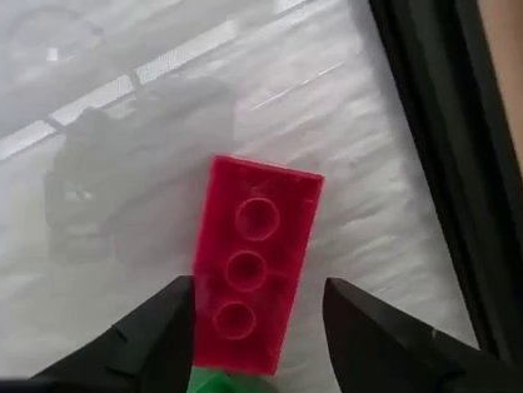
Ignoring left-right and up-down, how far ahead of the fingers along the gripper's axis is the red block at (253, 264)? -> About 0.019 m, forward only.
